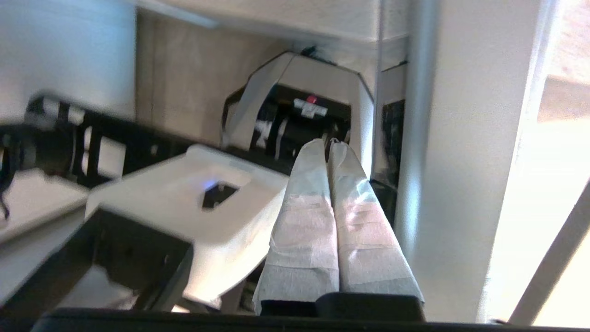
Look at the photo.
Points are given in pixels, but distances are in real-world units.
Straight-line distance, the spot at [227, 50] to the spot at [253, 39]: 0.111 meters.
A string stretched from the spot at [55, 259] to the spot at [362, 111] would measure 0.837 meters.
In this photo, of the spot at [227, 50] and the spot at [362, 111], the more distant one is the spot at [227, 50].
